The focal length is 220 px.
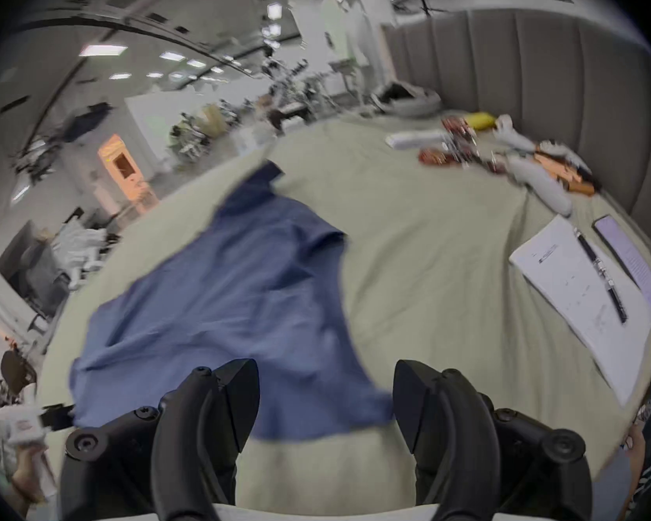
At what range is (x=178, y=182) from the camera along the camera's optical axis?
378.0 centimetres

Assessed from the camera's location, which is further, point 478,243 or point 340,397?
point 478,243

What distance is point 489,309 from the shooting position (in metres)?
0.159

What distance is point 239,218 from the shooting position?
374 mm

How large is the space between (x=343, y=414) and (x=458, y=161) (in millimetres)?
415

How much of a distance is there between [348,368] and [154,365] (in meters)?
0.256

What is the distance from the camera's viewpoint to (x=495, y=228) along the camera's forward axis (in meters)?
0.215

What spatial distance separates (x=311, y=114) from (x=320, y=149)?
3.623 metres

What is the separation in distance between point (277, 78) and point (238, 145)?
152.5 cm

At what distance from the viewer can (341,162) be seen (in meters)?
0.443

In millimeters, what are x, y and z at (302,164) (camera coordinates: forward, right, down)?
(499, -55, -227)

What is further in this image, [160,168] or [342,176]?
[160,168]

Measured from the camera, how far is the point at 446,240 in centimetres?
22.6

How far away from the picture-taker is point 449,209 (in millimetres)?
258

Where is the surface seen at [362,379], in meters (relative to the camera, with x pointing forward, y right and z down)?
(0.155, 0.029, 0.092)

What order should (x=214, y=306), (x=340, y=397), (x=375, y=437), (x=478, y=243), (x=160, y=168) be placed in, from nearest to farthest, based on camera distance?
1. (x=375, y=437)
2. (x=340, y=397)
3. (x=478, y=243)
4. (x=214, y=306)
5. (x=160, y=168)

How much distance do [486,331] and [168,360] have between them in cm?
34.6

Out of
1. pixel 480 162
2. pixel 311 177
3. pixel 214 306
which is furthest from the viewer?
pixel 311 177

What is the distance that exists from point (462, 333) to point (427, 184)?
9.41 inches

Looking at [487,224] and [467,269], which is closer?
[467,269]

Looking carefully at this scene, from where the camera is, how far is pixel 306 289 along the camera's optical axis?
23.5 centimetres

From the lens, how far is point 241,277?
0.916 ft

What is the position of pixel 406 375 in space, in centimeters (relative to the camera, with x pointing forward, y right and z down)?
(8.8, 3.7, 5.2)
